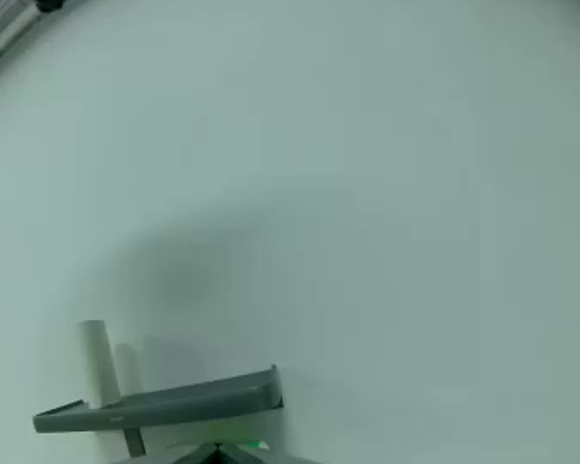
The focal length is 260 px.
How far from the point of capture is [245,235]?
1.026 ft

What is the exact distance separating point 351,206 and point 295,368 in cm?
20.0

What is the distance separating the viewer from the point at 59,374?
0.797 ft

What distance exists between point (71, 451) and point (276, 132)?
1.866 ft

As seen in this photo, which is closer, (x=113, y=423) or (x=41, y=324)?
(x=113, y=423)

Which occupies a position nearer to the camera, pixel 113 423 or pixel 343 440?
pixel 113 423

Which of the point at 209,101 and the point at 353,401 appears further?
the point at 209,101

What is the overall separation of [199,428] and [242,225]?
257mm

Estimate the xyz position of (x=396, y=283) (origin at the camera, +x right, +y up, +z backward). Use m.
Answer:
(0.121, -0.053, -0.290)

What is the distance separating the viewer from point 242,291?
28.8 centimetres

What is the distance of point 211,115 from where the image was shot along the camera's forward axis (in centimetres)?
38.2

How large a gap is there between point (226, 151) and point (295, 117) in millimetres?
106

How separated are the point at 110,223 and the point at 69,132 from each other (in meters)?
0.270

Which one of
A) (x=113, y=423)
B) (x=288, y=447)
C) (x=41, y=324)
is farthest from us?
(x=41, y=324)

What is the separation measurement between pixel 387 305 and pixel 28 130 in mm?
810

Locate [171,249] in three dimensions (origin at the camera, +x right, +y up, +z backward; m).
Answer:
(-0.149, -0.017, -0.309)

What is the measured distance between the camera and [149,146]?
369mm

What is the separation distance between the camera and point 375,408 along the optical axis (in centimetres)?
24.2

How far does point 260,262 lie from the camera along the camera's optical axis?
300 millimetres

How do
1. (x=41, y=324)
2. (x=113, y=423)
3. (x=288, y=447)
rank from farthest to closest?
(x=41, y=324) → (x=288, y=447) → (x=113, y=423)

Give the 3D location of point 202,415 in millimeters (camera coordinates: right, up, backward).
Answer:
(-64, -142, -159)

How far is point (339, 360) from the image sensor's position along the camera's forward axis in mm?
261

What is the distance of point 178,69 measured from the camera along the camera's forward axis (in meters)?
0.430
